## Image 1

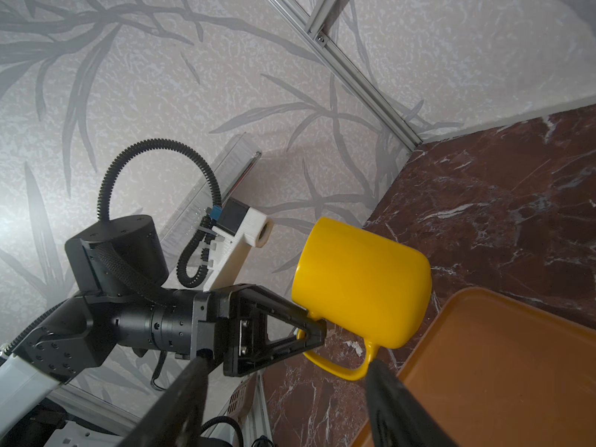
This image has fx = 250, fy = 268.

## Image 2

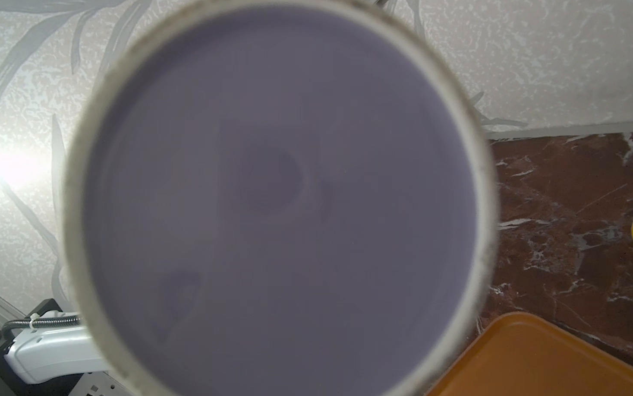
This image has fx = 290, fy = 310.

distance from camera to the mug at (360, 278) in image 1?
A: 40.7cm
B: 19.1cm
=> B
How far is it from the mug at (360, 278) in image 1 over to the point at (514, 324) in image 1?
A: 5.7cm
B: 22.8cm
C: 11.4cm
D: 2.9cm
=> B
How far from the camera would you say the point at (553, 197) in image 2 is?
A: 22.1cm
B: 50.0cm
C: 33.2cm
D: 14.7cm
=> B
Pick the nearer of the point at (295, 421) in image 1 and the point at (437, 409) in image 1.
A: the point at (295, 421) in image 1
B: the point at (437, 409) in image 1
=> B
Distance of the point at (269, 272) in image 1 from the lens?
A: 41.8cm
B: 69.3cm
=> B
